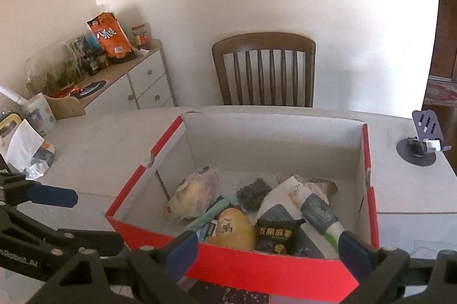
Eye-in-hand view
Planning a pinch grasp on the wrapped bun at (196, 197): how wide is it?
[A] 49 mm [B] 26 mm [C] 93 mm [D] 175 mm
A
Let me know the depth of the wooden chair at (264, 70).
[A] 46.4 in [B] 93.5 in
A
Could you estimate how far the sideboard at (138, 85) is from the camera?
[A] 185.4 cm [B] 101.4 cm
B
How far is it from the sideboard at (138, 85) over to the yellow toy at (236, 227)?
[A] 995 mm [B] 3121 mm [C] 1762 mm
A
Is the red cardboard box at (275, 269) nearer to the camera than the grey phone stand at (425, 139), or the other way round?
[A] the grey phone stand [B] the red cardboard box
B
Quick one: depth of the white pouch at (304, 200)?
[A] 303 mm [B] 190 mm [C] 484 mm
A
